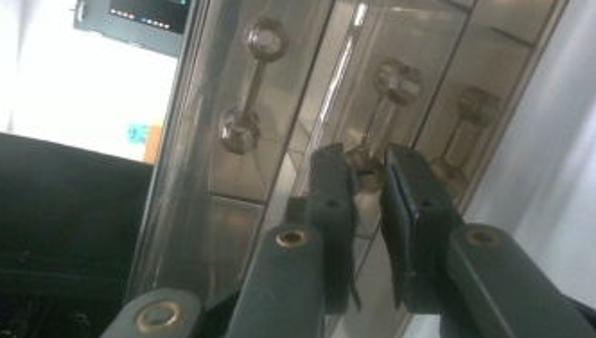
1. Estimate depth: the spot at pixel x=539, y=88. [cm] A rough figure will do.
Maybe 12 cm.
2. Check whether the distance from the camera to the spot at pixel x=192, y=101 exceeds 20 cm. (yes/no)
No
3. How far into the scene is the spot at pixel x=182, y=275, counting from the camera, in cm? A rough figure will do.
The depth is 12 cm.
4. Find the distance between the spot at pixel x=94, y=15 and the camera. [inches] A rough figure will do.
Depth: 104 in.
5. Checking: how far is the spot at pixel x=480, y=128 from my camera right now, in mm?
118 mm, roughly.
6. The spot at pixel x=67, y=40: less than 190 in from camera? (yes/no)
Yes
